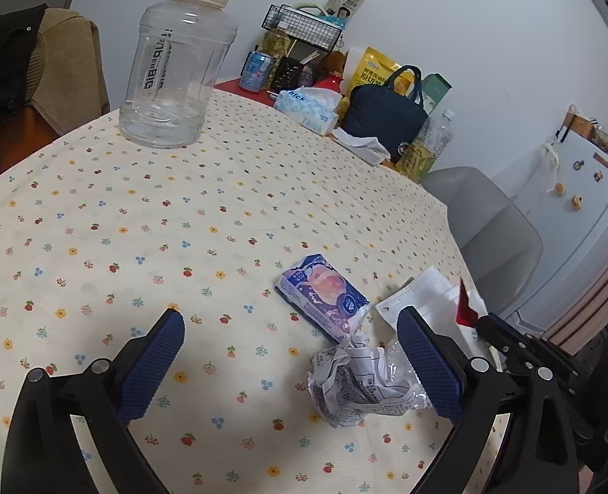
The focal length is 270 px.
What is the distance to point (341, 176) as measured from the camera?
1.497 feet

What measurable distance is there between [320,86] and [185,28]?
506 mm

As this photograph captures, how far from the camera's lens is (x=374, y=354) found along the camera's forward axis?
14.7cm

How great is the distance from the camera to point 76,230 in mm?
154

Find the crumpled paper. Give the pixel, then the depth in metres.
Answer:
(355, 386), 0.139 metres

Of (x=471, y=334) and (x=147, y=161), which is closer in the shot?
(x=471, y=334)

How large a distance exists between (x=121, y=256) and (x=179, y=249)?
0.05 m

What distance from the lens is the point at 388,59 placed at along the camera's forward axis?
0.68m

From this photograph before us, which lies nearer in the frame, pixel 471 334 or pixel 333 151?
pixel 471 334

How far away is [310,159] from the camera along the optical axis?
1.468ft

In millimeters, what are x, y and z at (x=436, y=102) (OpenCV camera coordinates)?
(517, -544, 828)

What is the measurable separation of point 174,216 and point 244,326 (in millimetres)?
117

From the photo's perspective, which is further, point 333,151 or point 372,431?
point 333,151

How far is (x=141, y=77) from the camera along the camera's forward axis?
215 mm

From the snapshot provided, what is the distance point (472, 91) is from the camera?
822 millimetres

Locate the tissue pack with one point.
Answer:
[320, 296]

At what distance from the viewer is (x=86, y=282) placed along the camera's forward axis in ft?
0.45

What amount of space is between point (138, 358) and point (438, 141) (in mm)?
737

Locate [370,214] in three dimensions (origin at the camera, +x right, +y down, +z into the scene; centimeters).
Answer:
(10.1, -4.9, 39.9)
